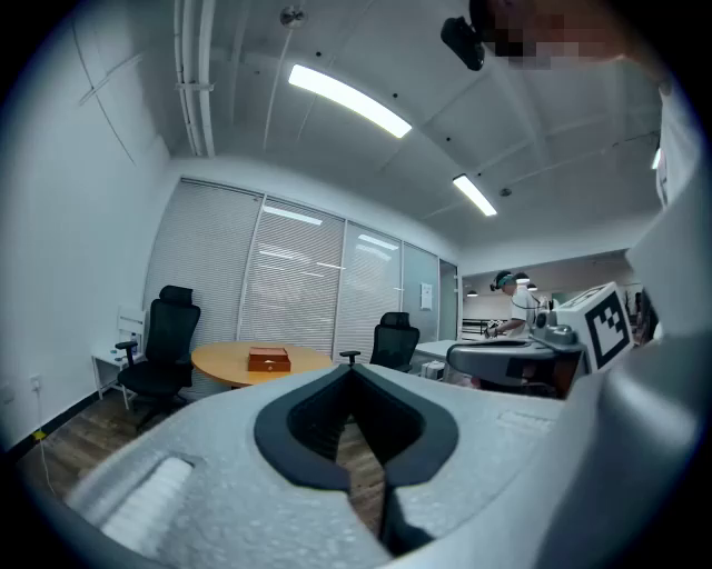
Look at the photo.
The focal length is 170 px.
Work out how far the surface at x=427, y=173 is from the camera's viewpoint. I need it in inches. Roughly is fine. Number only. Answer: 105
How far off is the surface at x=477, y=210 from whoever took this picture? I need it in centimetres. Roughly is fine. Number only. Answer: 330
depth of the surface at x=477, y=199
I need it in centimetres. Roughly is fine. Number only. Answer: 215
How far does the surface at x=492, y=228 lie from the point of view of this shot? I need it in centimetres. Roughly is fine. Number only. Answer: 347
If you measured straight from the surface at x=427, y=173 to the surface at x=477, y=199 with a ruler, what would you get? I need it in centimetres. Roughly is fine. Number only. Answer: 105
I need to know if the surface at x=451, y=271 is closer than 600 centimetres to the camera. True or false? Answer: True.
